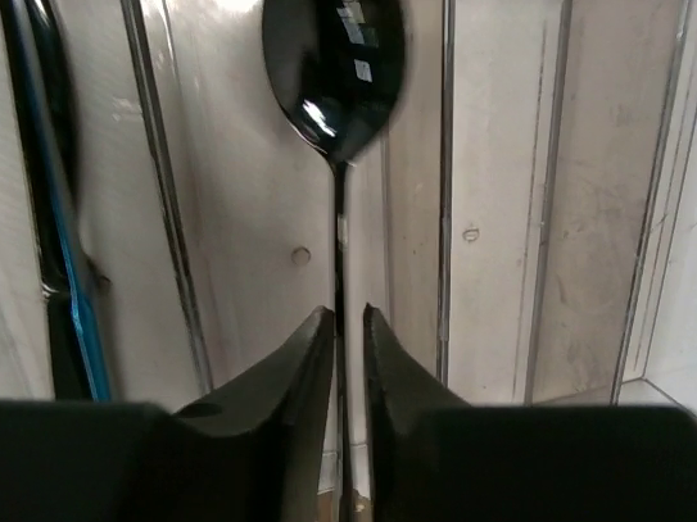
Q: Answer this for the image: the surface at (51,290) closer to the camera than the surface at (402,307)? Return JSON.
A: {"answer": true}
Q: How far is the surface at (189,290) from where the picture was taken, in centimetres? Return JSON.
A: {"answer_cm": 20.7}
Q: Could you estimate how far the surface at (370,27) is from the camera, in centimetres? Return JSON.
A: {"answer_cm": 14.5}
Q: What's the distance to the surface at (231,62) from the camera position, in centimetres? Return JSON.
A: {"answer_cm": 18.0}
